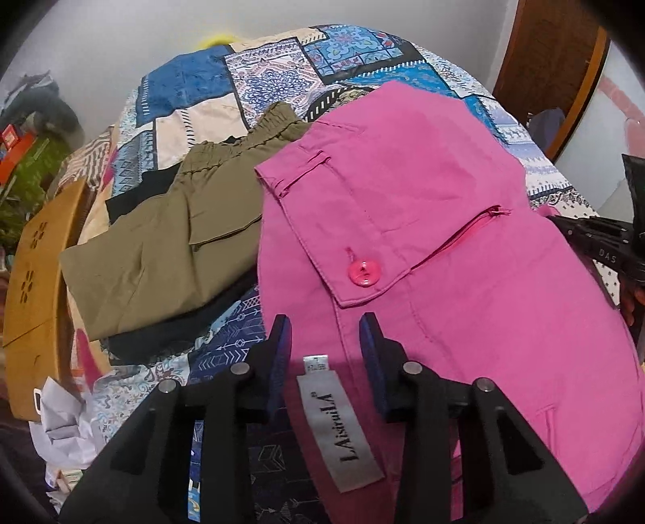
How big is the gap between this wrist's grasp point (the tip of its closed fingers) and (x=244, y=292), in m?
0.089

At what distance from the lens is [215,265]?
191mm

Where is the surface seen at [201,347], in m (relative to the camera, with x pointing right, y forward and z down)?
(-0.104, 0.184, 0.075)

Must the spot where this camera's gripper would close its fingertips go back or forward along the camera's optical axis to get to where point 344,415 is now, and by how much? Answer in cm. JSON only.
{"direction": "back", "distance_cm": 5.0}

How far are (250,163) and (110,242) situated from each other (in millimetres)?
193

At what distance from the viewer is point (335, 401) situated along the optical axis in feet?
0.280

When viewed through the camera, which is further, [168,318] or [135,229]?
[135,229]

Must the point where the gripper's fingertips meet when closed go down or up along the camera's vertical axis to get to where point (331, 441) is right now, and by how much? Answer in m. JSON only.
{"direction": "down", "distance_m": 0.033}

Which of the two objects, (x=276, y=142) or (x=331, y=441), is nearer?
(x=331, y=441)

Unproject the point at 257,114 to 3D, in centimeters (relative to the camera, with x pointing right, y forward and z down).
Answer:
(-11.6, 37.1, -25.4)

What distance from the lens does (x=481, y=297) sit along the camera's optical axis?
102 millimetres

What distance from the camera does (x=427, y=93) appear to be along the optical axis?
0.718 feet

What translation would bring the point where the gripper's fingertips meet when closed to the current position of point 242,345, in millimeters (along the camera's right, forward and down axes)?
(-53, 19, 21)

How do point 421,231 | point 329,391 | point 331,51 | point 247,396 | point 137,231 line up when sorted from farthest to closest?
1. point 331,51
2. point 137,231
3. point 421,231
4. point 329,391
5. point 247,396

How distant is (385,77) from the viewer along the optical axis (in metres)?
0.370

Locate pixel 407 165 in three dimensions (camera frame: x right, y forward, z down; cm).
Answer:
(5.7, 15.4, -6.5)

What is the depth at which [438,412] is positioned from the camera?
55 mm

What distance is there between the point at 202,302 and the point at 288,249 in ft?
0.321

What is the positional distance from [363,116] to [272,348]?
0.194 meters

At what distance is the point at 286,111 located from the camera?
0.825 ft

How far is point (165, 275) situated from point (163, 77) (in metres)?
0.473

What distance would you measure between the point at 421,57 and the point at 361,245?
516 millimetres

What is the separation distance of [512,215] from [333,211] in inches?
4.72

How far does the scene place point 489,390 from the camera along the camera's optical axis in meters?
0.059

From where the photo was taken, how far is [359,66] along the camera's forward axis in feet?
1.264

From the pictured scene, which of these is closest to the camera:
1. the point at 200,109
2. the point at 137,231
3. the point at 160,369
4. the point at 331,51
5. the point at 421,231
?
the point at 421,231

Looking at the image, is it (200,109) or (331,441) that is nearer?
(331,441)
